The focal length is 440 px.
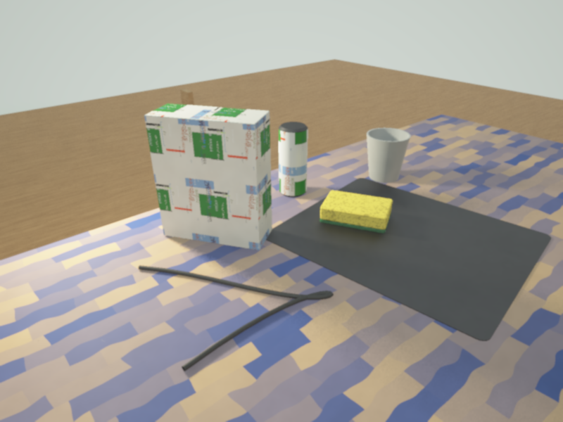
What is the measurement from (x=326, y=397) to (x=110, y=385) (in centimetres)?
22.4

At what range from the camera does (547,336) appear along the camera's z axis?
1.674 ft

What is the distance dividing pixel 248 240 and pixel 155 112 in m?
0.233

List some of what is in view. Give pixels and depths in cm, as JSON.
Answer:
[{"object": "box", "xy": [212, 173], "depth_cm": 62.9}, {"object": "cup", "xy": [386, 153], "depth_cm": 84.7}, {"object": "can", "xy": [293, 158], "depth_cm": 79.0}]

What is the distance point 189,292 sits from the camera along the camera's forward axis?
58.6 cm

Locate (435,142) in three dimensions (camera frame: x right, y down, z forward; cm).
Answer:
(38.6, -17.2, 109.2)

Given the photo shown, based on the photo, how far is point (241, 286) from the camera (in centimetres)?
58.9

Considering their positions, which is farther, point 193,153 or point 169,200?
point 169,200

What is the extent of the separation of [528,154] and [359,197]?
0.519 meters

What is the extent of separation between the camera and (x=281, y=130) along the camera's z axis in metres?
0.777

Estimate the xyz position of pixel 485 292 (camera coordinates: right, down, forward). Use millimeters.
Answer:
(270, 108, 579)

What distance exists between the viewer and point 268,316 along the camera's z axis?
0.539 metres

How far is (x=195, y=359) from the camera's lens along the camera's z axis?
477 millimetres

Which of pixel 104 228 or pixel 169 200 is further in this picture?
pixel 104 228

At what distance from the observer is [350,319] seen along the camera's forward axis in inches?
21.17

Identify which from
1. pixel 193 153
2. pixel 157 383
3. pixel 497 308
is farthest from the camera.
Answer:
pixel 193 153

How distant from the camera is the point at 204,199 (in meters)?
0.655

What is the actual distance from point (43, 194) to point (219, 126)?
7.990 feet
